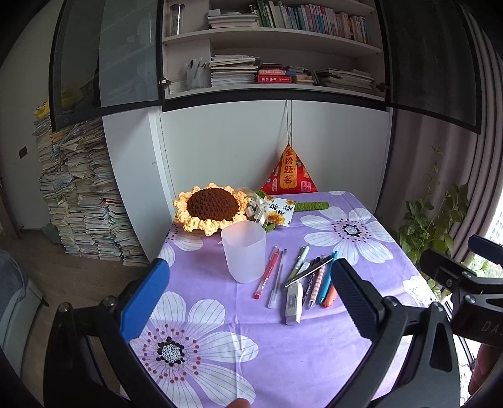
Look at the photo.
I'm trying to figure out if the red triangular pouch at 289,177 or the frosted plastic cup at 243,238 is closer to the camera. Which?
The frosted plastic cup.

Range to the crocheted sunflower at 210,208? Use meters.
0.45 meters.

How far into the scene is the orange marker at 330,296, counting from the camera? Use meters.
0.29 meters.

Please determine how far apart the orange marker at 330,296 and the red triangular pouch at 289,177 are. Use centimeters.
46 centimeters.

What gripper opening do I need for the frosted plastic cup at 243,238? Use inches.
3 inches.

